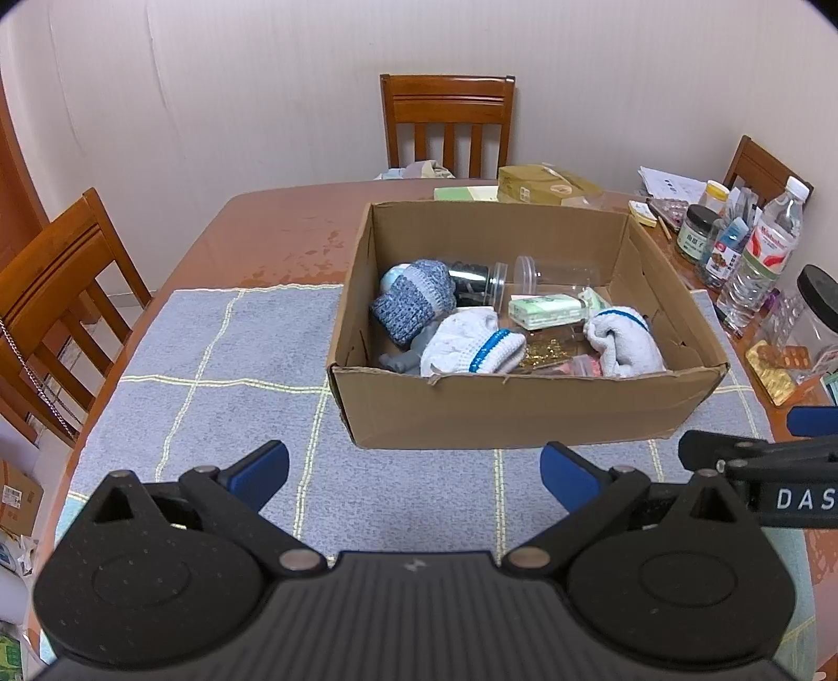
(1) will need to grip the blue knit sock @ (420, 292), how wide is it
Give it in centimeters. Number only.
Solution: 5.0
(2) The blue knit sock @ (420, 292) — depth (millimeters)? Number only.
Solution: 338
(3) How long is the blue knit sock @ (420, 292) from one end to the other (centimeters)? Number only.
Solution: 7.3
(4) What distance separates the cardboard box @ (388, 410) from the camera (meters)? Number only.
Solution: 0.258
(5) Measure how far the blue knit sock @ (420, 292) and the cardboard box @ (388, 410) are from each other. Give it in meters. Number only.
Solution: 0.123
